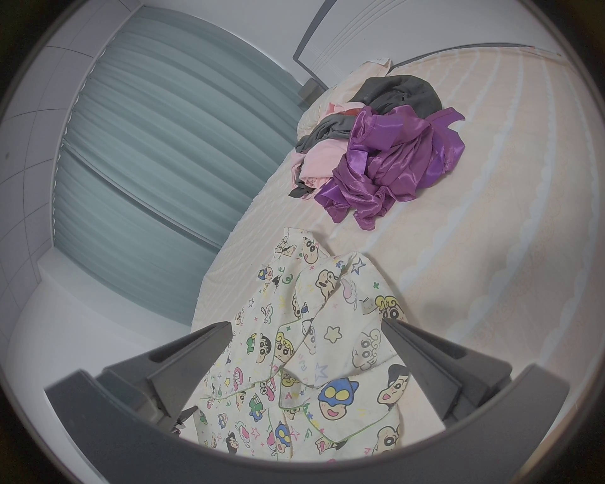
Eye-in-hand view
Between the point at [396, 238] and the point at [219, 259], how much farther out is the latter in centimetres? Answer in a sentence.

The front-to-back separation from the point at [396, 238] back to the point at [219, 259] is 96.4 cm.

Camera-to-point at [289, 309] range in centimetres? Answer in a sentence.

The point at [289, 309] is at a depth of 27.4 cm.

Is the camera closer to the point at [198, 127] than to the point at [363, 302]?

No

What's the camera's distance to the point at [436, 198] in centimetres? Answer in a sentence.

The range from the camera to the point at [436, 198] is 16.8 cm.

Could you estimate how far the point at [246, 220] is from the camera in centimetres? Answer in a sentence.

The camera depth at the point at [246, 220] is 102.6 cm.

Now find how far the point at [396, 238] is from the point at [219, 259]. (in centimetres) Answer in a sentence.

The 3D distance between the point at [219, 259] and the point at [396, 238] comes to 123.0 cm.

